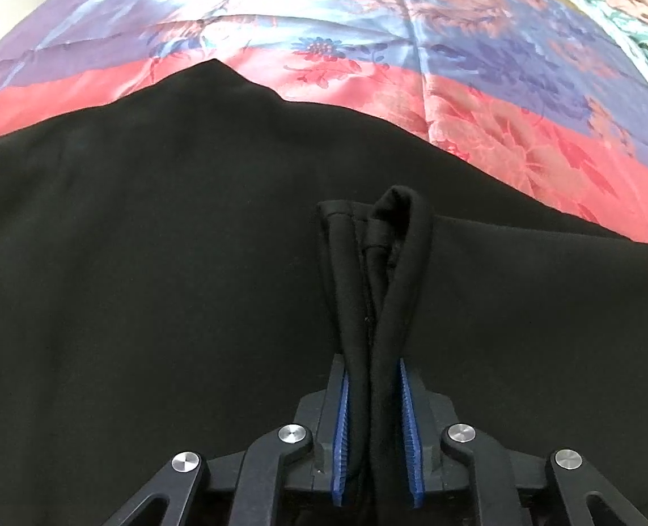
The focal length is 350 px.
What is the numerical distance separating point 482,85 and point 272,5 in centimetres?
22.1

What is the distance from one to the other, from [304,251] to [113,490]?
117 millimetres

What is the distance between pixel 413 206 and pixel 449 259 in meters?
0.025

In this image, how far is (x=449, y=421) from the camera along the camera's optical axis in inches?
3.05

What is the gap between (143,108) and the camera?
0.154 m

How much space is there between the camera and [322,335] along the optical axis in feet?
0.396

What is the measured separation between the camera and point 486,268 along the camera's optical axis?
128 millimetres

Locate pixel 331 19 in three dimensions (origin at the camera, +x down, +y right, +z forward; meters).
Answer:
(-0.232, -0.001, 0.274)

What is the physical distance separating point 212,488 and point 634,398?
0.181 metres

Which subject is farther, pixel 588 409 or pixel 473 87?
pixel 473 87

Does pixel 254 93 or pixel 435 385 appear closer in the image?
pixel 435 385

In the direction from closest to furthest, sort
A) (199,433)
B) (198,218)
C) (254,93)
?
(199,433), (198,218), (254,93)

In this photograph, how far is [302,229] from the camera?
13.5cm

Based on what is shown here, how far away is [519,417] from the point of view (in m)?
0.107

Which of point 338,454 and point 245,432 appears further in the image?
point 245,432

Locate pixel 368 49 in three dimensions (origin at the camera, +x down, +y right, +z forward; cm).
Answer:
(-18.0, 3.1, 25.2)

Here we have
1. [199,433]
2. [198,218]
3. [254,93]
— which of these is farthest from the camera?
[254,93]

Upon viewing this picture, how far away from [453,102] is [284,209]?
0.174 metres

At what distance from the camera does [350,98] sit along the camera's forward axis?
21.3 centimetres

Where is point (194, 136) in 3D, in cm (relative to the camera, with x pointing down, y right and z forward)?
(-5.9, -6.2, 14.9)

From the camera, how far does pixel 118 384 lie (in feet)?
0.340

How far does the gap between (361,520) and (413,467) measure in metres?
0.044

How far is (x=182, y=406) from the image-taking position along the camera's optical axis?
0.104 meters
